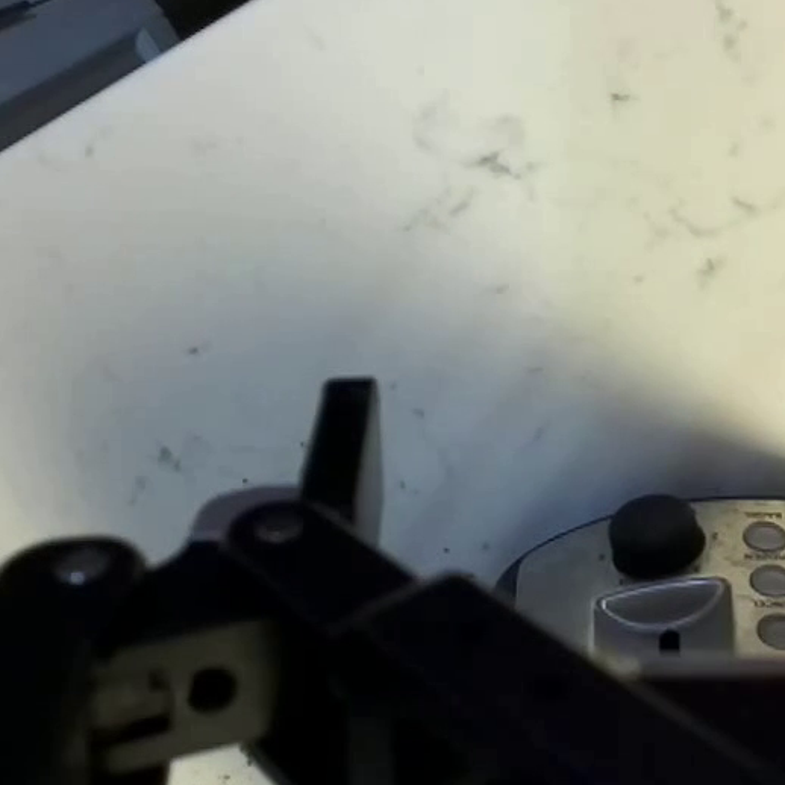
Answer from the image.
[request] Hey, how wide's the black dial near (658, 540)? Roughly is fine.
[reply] 3 centimetres
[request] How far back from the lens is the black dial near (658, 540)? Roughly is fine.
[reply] 33 centimetres
